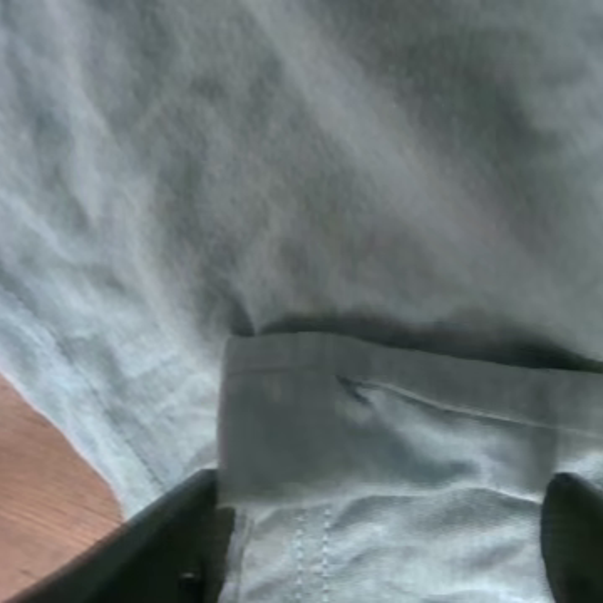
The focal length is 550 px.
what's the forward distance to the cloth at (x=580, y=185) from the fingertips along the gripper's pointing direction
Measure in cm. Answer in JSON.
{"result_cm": 2.2}
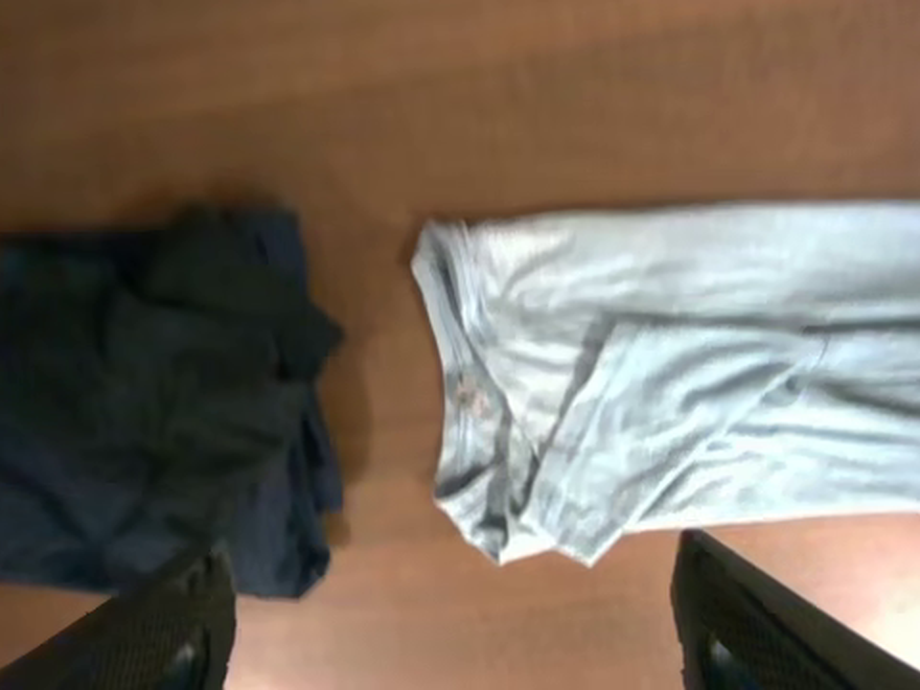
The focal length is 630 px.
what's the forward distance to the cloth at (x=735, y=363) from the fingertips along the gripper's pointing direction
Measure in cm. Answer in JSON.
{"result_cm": 28.5}
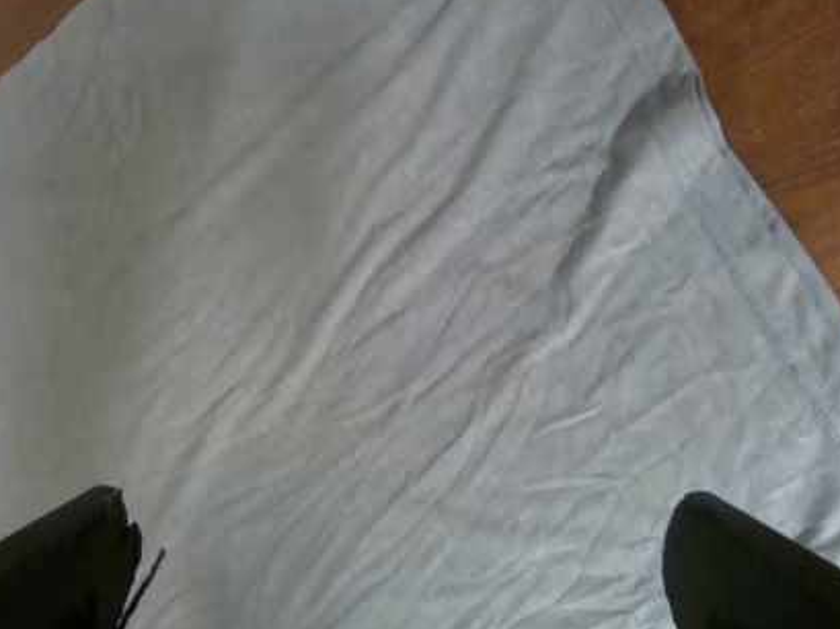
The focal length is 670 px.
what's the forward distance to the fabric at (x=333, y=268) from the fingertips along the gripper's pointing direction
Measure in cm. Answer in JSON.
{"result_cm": 26.2}
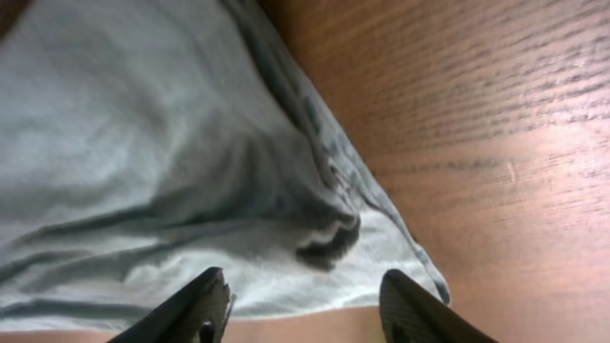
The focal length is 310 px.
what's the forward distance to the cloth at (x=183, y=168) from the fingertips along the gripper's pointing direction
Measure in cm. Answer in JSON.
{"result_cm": 5.5}
